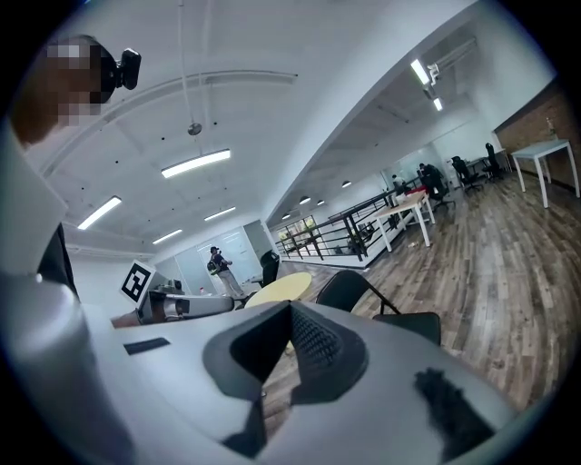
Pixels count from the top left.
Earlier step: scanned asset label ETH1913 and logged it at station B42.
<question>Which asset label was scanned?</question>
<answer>ETH1913</answer>
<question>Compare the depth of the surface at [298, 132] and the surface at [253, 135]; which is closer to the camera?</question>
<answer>the surface at [298, 132]</answer>
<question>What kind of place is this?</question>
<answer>It is a large, open indoor room like an office or workshop.</answer>
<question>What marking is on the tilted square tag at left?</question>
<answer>A black-and-white fiducial marker pattern</answer>
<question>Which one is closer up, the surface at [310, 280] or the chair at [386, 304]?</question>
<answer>the chair at [386, 304]</answer>
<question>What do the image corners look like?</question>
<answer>They are dark, with a rounded vignette from the wide-angle lens.</answer>
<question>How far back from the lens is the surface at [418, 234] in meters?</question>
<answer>2.13 meters</answer>
